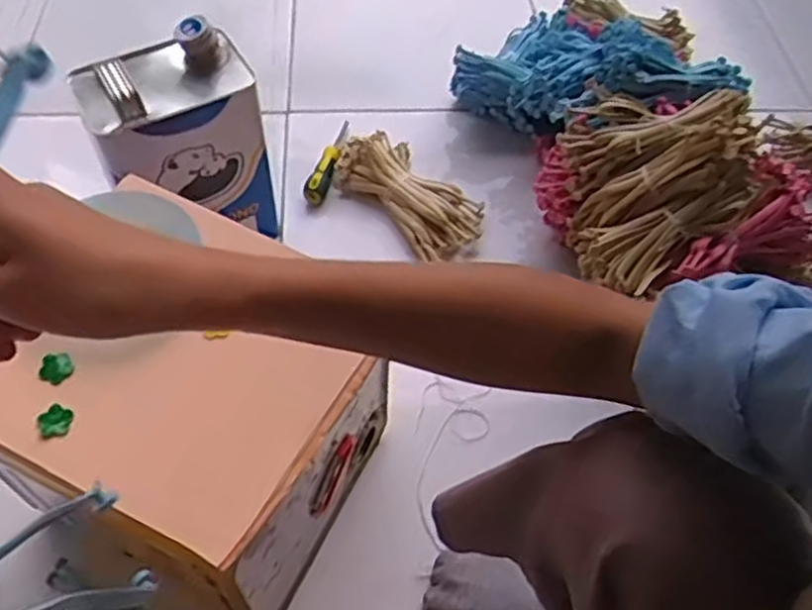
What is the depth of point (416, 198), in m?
0.917
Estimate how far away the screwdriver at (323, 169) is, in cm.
97.6
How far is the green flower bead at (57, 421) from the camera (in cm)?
50.7
